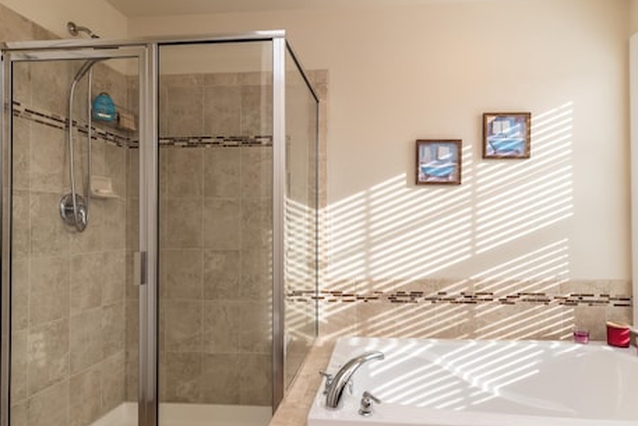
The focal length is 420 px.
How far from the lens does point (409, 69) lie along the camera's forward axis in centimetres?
235

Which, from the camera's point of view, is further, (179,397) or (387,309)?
(387,309)

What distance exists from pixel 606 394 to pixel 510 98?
61.2 inches

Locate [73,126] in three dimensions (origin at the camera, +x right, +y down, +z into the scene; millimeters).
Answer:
(-1042, -370, 1902)

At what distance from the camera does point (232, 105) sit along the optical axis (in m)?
1.74

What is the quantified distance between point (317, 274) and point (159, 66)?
51.2 inches

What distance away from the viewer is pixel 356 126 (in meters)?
2.40

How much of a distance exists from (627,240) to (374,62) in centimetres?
168

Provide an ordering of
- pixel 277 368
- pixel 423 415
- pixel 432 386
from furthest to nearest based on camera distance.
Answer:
pixel 432 386
pixel 277 368
pixel 423 415

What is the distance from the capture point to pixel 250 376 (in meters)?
1.76

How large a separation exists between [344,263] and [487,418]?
3.94 ft

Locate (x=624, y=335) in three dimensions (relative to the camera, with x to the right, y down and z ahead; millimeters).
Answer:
(1547, 621, 2032)

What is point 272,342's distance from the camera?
171cm

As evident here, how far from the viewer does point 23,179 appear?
6.08ft

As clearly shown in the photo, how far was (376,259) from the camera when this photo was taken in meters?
2.37

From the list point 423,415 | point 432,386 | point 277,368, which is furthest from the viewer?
point 432,386

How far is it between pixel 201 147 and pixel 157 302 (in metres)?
0.65

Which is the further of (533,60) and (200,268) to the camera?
(533,60)

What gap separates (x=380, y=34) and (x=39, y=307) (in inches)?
84.0

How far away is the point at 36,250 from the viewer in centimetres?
187

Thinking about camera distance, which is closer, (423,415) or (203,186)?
(423,415)

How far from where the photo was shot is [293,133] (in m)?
1.88

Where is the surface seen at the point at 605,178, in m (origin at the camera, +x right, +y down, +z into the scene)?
(1.55, -0.19, 2.18)
